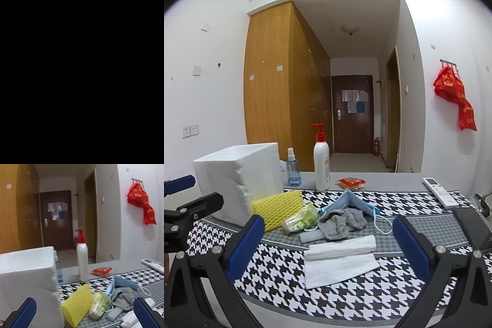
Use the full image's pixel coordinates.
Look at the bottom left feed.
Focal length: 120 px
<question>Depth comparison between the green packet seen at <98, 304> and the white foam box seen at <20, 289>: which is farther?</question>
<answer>The green packet</answer>
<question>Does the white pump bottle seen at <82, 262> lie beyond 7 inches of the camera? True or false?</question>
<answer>True</answer>
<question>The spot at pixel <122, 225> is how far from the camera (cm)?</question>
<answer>144.0 centimeters</answer>
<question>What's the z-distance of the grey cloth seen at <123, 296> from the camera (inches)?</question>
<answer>11.5 inches</answer>
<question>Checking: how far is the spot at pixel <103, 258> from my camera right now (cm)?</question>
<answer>211.2 centimeters</answer>
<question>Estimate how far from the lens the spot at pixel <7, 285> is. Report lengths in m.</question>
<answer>0.168 meters</answer>
